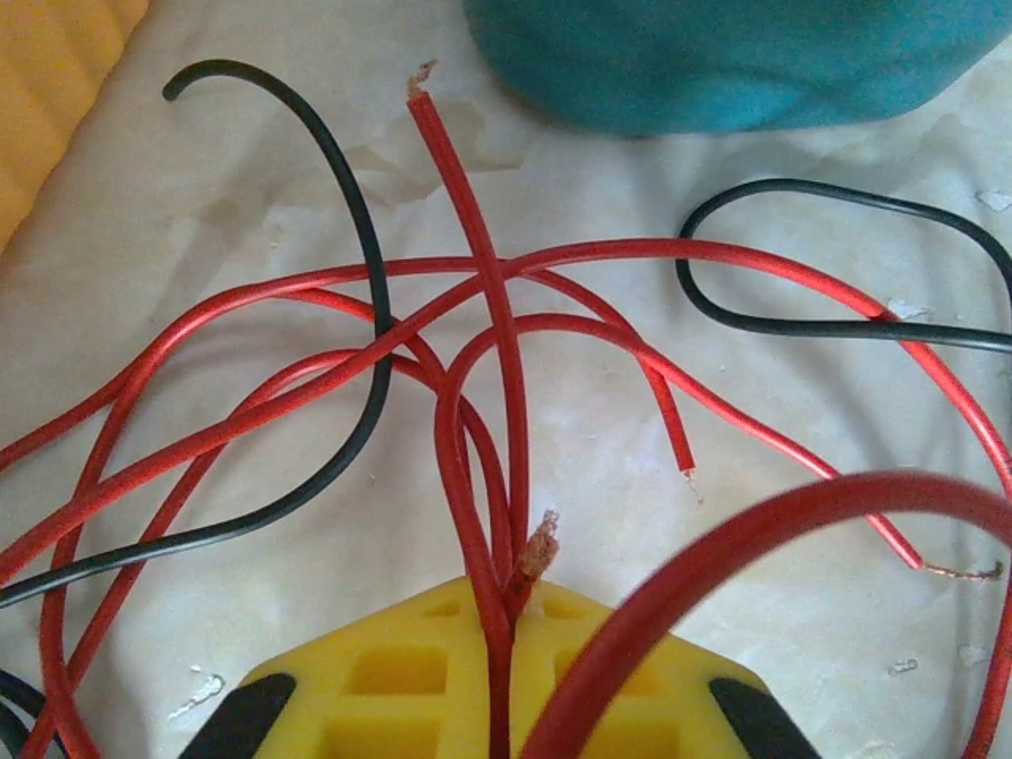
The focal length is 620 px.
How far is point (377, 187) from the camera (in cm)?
15.1
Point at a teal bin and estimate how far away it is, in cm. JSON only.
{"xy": [623, 67], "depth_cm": 13.3}
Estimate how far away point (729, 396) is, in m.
0.143
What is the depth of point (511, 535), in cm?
9.6
